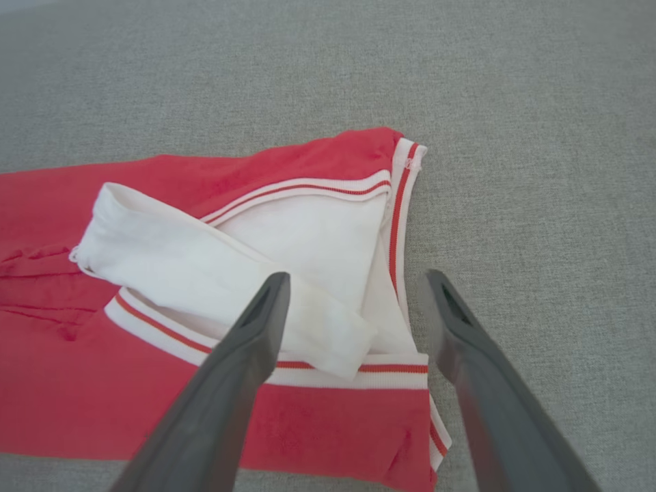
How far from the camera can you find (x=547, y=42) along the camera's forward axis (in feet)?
0.737

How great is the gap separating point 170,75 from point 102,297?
162 mm

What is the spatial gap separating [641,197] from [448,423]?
0.551ft

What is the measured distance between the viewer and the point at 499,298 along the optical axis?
161 mm

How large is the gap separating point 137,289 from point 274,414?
0.087m

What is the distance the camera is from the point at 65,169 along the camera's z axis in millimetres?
224

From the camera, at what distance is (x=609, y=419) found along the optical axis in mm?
136

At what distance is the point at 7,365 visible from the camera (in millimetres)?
167

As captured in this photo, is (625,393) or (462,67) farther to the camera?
(462,67)

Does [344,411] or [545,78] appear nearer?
[344,411]

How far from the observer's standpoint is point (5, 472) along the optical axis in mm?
177

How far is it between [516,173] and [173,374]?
208 millimetres

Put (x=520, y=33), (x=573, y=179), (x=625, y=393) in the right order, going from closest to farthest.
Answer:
(x=625, y=393) < (x=573, y=179) < (x=520, y=33)

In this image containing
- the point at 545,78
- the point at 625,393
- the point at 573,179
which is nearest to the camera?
the point at 625,393

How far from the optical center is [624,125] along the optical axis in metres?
0.189

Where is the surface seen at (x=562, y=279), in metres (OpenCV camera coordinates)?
(0.122, 0.017, 0.160)

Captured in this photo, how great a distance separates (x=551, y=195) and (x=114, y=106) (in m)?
0.288

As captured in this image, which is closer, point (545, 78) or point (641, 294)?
point (641, 294)

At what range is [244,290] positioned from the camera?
0.154 m

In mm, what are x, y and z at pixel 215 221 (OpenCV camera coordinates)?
(-60, -13, 189)

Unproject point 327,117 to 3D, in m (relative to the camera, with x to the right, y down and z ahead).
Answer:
(0.001, -0.081, 0.216)

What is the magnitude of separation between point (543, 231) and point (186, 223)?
18.1 cm

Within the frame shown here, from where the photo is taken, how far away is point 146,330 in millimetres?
161
